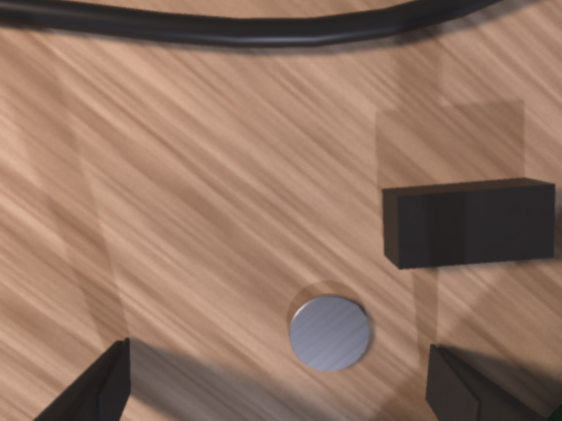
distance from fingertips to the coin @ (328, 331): 17 mm
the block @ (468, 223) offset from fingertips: Right: 43 mm; up: 42 mm; back: 8 mm
